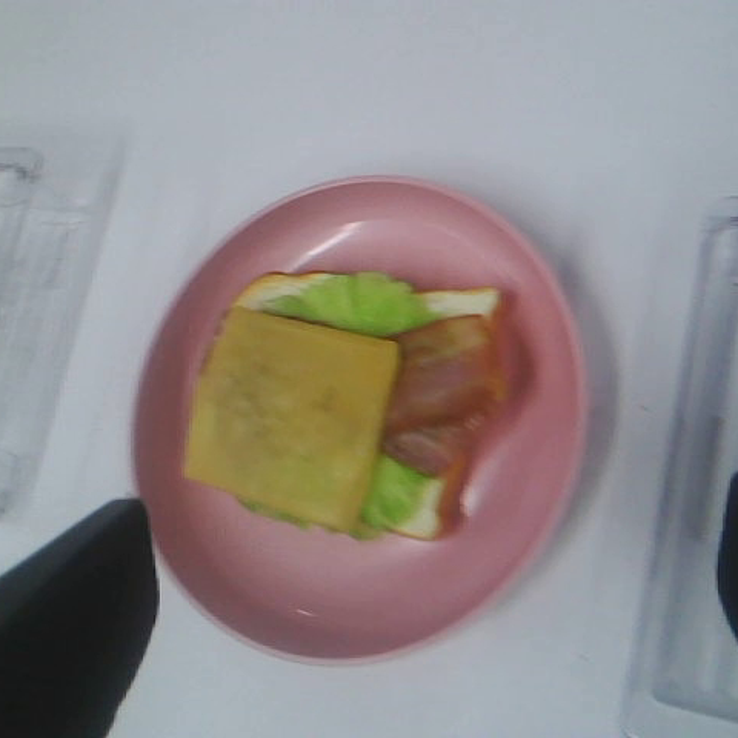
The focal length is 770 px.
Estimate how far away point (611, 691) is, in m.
0.296
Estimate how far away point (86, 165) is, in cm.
43.6
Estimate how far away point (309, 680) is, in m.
0.328
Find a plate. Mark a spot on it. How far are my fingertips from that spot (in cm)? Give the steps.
Where the fingertips would meet: at (424, 541), depth ≈ 12.0 cm
Plate: at (319, 595), depth ≈ 32.8 cm
Forward = object depth − fingertip depth = 32.8 − 12.0 = 20.8 cm
Right of the fingertips ≈ -4.4 cm
Down from the fingertips ≈ 7.7 cm
Total distance = √(forward² + right² + down²) = √(20.8² + (-4.4)² + 7.7²) = 22.6 cm
